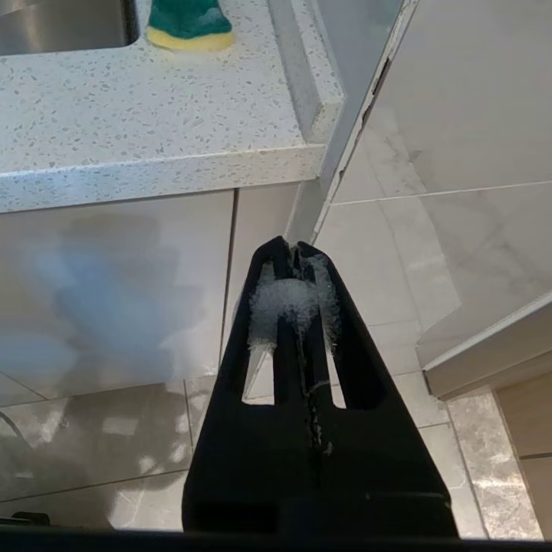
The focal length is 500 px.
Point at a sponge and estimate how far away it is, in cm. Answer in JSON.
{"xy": [188, 24], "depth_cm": 31.6}
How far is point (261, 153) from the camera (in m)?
0.302
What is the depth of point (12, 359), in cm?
66.0
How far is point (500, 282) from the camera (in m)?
0.560
